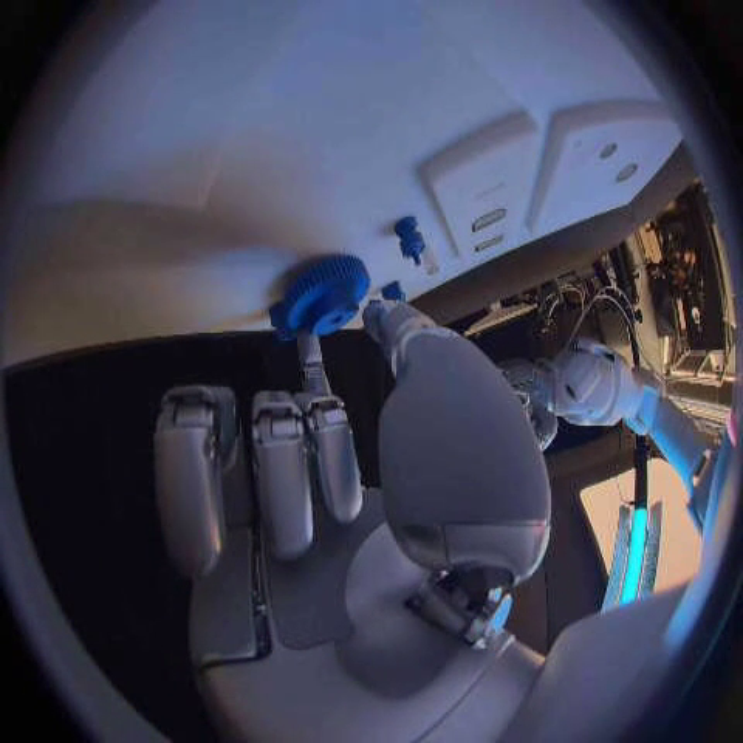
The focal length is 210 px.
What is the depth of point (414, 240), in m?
0.103
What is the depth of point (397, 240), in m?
0.121
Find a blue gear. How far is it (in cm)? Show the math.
Pixel: (325, 294)
Opposite edges: (283, 338), (361, 260)
Apparent size = √((361 − 283)² + (338 − 260)²) = 110 px
Real size ≈ 7.2 cm
Depth = focal length × real size / apparent size = 210 × 7.2 / 110 = 13.7 cm
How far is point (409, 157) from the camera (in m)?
0.064
